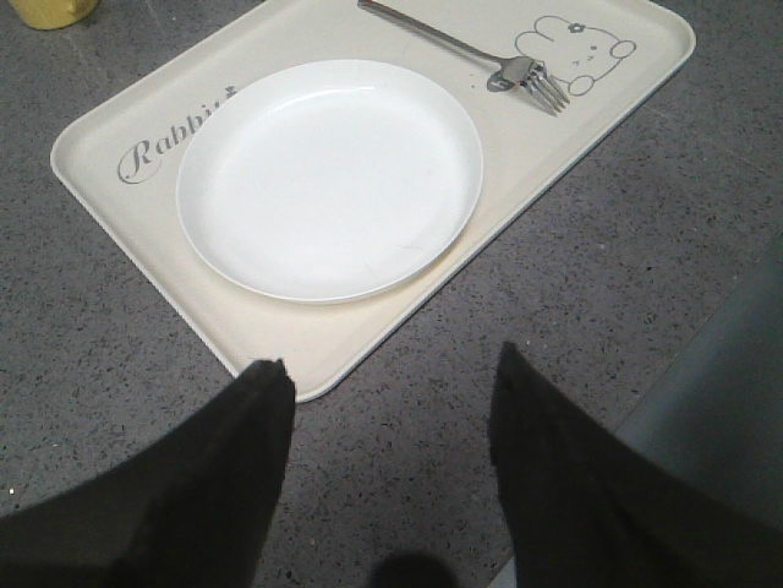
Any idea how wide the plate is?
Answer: 18 cm
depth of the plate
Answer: 38 cm
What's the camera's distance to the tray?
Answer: 42 cm
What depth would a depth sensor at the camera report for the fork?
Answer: 41 cm
